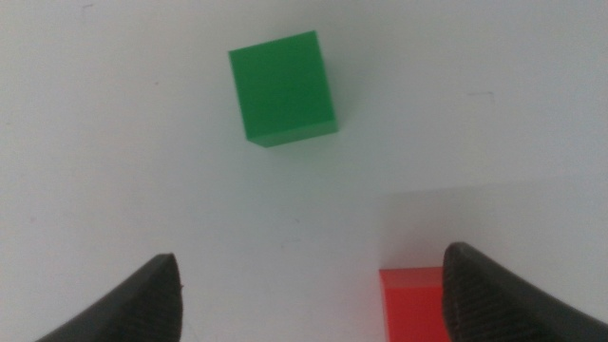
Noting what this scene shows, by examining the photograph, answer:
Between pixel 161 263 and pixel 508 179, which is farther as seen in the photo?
pixel 508 179

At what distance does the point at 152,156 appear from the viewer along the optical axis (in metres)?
0.29

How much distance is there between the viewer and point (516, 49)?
0.27 metres

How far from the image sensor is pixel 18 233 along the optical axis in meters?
0.30

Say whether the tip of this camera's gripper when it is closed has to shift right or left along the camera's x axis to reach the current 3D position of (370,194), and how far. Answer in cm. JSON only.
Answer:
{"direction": "right", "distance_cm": 3.8}

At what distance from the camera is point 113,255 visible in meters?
0.29

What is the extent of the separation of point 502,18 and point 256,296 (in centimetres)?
23.4

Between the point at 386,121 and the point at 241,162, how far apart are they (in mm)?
97

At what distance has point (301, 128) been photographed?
0.737 ft

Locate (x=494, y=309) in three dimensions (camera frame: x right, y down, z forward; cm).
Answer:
(4.1, 2.9, 9.2)

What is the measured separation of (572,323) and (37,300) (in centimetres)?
32.1

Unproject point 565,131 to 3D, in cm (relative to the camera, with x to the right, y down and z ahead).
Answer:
(16.2, -2.5, 26.8)

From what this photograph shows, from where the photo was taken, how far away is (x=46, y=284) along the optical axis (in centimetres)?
29.3

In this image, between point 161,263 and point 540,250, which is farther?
point 540,250

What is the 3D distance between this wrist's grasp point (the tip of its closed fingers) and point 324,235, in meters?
0.16

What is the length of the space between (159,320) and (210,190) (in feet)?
0.61

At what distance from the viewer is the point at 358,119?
0.904 feet

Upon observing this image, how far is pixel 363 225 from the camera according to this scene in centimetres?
27.2

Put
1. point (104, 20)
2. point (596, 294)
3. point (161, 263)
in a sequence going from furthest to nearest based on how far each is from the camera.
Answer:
1. point (104, 20)
2. point (596, 294)
3. point (161, 263)

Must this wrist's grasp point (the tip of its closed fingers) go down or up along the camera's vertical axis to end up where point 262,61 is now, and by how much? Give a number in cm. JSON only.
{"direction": "up", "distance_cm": 8.8}

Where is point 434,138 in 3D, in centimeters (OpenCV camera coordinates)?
(8.3, -2.1, 27.3)

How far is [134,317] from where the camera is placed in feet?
0.29

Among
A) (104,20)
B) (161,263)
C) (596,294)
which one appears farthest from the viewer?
(104,20)

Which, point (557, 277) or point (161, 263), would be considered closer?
point (161, 263)

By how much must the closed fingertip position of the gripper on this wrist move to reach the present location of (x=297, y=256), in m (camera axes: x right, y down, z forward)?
(-0.008, 0.024, 0.156)

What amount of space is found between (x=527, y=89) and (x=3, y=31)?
0.36m
